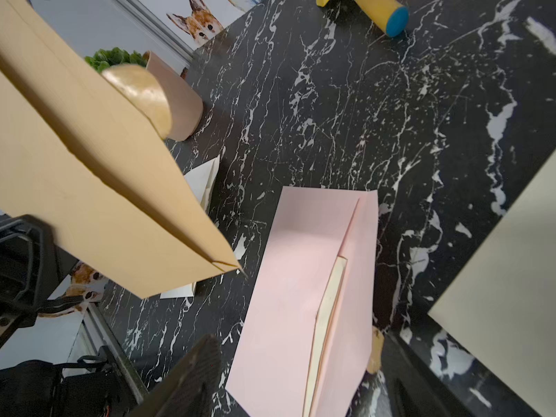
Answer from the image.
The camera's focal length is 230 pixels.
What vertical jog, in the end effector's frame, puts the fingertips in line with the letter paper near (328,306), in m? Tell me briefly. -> It's 0.074 m down in the gripper's frame.
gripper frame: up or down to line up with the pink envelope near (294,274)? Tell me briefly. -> Shift down.
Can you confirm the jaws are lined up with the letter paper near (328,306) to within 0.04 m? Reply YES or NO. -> NO
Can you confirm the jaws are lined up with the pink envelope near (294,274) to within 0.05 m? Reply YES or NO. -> NO
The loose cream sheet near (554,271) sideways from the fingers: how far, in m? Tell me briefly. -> Probably 0.143 m to the right.
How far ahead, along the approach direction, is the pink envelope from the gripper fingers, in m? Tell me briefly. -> Roughly 0.124 m ahead of the tips.
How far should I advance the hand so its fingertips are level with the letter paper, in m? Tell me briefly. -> Still 0.087 m.
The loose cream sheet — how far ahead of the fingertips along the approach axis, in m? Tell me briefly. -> About 0.043 m along the axis.
